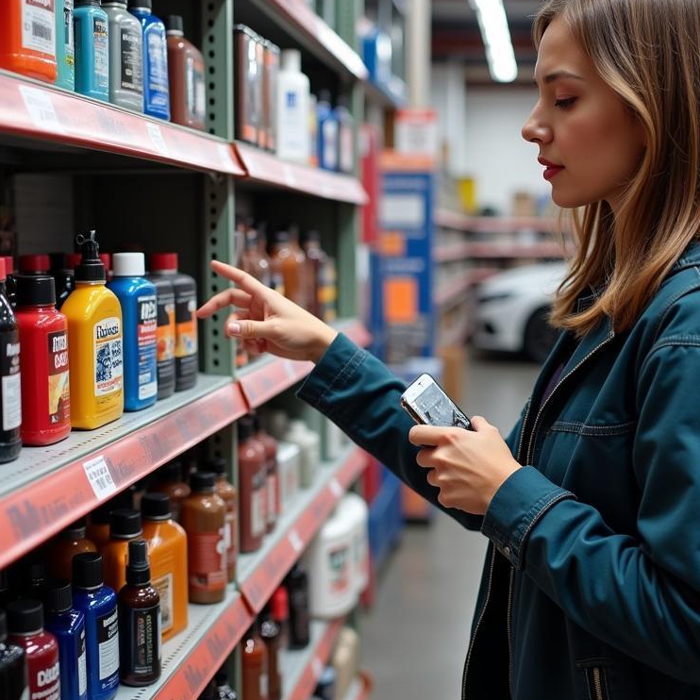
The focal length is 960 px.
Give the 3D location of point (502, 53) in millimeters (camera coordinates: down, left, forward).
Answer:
(-4413, -2269, 14291)

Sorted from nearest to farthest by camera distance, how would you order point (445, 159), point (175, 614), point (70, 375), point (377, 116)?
point (70, 375) → point (175, 614) → point (377, 116) → point (445, 159)

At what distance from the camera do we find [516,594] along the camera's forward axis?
52.8 inches

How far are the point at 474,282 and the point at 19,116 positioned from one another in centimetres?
1393

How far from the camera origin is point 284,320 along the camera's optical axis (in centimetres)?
161

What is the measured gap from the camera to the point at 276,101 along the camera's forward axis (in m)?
2.39

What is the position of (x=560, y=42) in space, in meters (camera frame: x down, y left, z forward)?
(-0.39, -0.27, 1.22)

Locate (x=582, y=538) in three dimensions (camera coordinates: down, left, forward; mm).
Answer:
(211, -261, 1067)

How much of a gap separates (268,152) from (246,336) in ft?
2.71

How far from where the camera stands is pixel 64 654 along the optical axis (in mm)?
1322

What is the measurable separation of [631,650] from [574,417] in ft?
0.97

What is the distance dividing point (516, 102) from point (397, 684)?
14.5 m

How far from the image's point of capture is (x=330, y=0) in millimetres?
3167

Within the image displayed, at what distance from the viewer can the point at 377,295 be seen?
4.52 meters

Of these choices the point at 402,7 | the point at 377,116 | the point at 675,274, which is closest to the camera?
the point at 675,274

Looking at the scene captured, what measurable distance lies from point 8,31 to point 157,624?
889mm

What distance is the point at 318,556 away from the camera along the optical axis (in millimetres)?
2943

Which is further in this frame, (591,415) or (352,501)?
(352,501)

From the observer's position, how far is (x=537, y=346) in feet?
35.4

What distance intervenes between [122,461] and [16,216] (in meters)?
0.77

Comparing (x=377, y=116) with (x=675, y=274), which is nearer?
(x=675, y=274)

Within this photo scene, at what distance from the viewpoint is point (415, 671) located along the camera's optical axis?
3499mm

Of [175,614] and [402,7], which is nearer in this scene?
[175,614]
